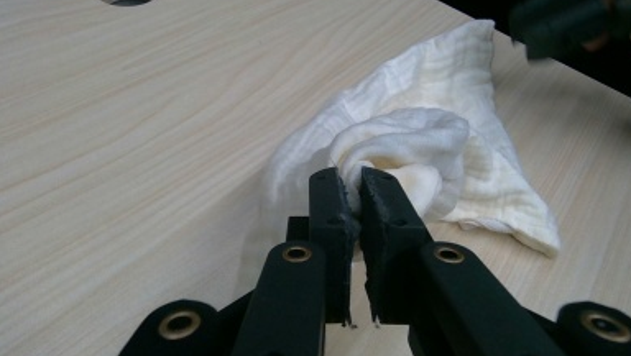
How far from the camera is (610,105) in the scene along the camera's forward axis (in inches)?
11.99

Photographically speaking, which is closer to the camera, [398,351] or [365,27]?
[398,351]

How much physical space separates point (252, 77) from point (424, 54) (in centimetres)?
12.9

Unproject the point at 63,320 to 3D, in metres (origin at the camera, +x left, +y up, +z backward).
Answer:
(0.109, -0.062, -0.154)

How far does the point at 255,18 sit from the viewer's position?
316mm

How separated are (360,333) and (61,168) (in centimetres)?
18.4

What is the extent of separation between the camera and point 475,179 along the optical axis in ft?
0.67

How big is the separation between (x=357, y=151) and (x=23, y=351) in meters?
0.16

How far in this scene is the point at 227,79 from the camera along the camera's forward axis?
10.30 inches

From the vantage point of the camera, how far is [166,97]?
24.2 centimetres

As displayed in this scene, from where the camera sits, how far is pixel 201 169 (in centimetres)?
21.0

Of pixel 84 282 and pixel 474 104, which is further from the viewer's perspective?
pixel 474 104

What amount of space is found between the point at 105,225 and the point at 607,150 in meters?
0.34

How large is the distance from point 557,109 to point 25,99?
0.39m

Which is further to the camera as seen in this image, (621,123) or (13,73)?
(621,123)

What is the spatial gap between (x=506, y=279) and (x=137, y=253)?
193 mm

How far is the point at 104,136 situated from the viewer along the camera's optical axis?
0.708 feet

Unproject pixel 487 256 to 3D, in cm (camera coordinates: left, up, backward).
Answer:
(-9.6, -4.4, -19.9)

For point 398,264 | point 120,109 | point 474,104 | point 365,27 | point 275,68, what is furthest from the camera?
point 365,27

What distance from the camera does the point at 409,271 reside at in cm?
7.8

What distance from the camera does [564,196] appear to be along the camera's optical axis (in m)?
0.23

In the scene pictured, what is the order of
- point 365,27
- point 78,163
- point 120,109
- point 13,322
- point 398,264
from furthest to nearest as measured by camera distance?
point 365,27
point 120,109
point 78,163
point 13,322
point 398,264

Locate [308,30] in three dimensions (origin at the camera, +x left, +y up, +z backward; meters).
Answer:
(0.007, 0.131, -0.315)
